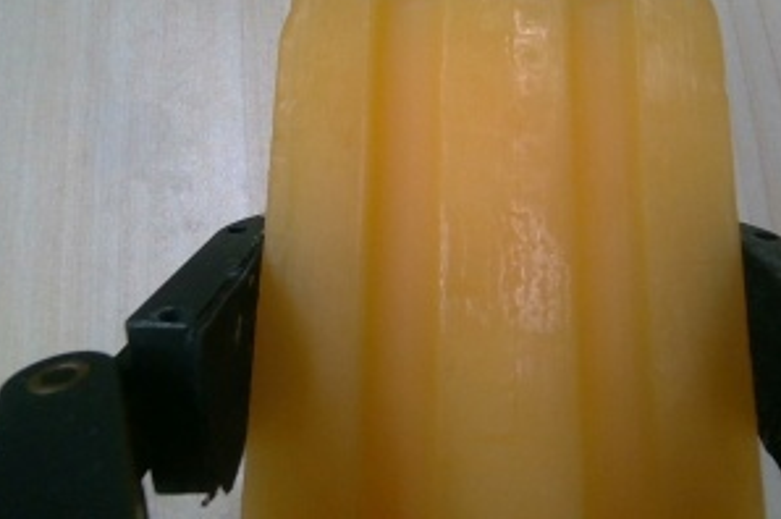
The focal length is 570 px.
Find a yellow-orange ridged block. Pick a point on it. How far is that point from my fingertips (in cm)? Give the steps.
Where the fingertips would meet: pixel (478, 248), depth ≈ 11.2 cm
Yellow-orange ridged block: pixel (501, 376), depth ≈ 7.2 cm
Forward = object depth - fingertip depth = 7.2 - 11.2 = -4.0 cm
Right of the fingertips ≈ 0.0 cm
Down from the fingertips ≈ 1.3 cm
Straight-line distance = √(forward² + right² + down²) = √((-4.0)² + 0.0² + 1.3²) = 4.2 cm
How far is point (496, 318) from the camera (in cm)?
7.4
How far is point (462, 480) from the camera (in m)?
0.07
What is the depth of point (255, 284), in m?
0.08
